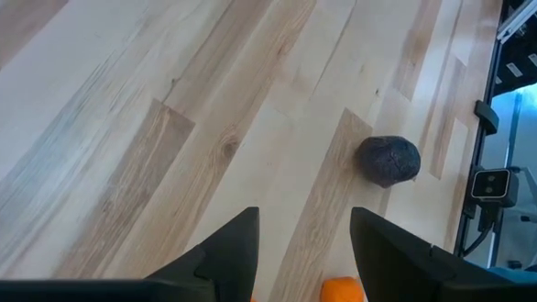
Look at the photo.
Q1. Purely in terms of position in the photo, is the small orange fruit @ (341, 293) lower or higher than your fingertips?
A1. In the photo, the small orange fruit @ (341, 293) appears lower than the fingertips.

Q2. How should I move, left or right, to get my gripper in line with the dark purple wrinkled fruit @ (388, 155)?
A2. Right, as far as I can tell.

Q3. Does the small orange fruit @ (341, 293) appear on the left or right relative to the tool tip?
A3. Right, judging by the image.

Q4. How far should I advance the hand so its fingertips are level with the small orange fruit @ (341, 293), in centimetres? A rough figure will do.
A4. 12 centimetres from the fingertips.

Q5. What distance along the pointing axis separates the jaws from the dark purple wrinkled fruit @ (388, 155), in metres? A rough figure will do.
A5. Approx. 0.19 metres.

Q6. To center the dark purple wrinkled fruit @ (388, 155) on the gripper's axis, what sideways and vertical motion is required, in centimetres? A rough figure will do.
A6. It's 10 centimetres to the right and 4 centimetres down.

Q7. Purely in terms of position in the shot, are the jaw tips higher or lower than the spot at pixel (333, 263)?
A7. The jaw tips are higher in the shot.

